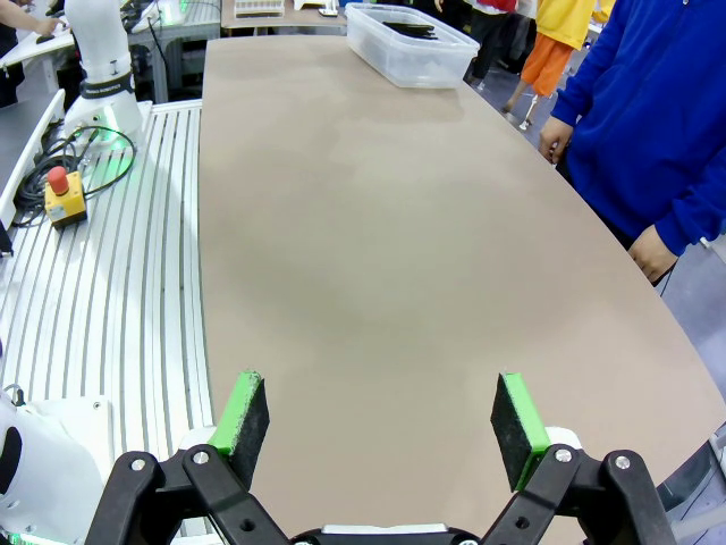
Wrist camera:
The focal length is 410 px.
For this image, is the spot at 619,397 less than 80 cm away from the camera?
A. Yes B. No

A

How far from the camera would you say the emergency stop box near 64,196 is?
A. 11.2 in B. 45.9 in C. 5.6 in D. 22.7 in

D

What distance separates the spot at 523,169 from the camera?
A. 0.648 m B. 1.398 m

A

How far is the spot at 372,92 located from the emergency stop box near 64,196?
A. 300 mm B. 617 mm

B

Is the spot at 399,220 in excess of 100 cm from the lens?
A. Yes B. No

B

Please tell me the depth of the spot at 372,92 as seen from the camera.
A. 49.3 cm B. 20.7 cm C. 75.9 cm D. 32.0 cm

C

